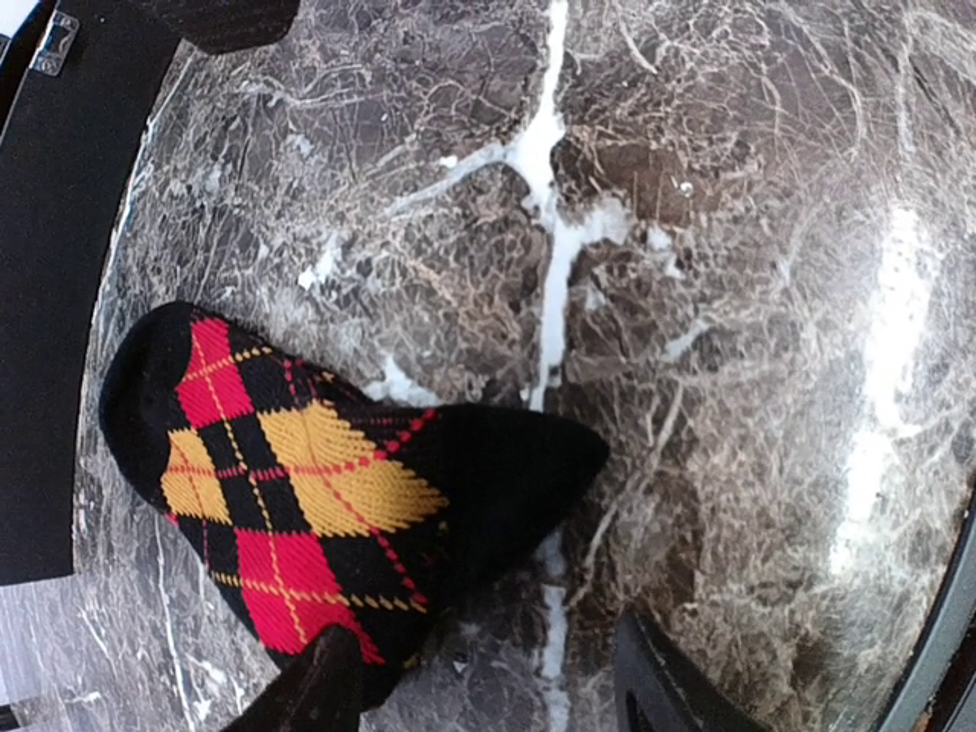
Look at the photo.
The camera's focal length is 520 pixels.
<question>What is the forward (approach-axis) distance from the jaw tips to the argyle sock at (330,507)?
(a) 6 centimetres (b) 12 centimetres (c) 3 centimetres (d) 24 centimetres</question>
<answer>c</answer>
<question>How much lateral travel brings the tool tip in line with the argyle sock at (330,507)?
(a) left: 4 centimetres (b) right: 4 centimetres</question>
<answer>a</answer>
